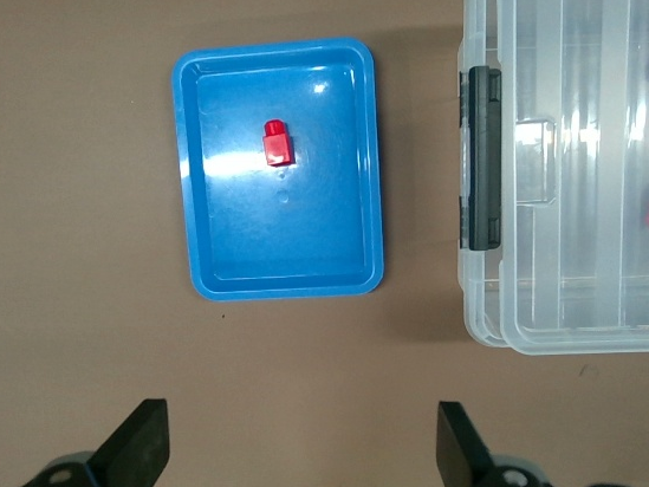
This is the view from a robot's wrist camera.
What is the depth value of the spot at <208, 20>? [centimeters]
61.9 cm
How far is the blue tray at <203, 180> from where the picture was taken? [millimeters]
639 mm
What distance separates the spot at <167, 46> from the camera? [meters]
0.626 m
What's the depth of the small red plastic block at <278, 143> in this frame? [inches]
23.6 in
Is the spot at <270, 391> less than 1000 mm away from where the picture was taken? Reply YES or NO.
YES
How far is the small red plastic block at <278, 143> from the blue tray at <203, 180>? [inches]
4.8 in
